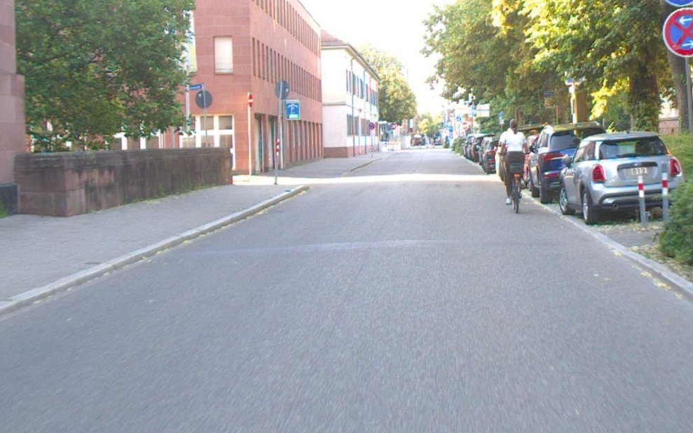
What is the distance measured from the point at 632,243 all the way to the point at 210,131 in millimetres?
33433

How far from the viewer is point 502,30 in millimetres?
45856

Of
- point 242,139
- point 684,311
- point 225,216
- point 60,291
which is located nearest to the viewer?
point 684,311

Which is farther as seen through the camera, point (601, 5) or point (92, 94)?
point (601, 5)

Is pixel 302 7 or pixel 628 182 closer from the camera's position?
pixel 628 182

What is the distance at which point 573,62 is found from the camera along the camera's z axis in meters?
35.4

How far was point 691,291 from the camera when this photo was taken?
1053 centimetres

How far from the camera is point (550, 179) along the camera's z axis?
2404 centimetres

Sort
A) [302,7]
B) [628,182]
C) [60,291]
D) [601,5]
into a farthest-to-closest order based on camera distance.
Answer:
[302,7] → [601,5] → [628,182] → [60,291]

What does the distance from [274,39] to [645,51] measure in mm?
23844

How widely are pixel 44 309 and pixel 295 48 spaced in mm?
53600

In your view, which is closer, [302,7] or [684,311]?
[684,311]

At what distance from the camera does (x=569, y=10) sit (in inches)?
1350

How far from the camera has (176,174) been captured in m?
29.6

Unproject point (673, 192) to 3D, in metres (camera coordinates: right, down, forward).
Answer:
(4.36, -0.30, 14.71)

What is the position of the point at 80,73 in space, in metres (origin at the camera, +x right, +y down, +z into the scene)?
(-6.12, -3.17, 26.55)

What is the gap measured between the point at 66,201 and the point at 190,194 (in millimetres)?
9095

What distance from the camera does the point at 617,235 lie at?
53.2 ft

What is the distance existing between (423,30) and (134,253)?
5184 centimetres

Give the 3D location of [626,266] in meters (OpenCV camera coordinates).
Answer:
(3.27, 0.57, 12.94)

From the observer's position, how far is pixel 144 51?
26472mm

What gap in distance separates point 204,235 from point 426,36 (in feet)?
156

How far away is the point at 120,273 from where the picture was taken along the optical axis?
570 inches
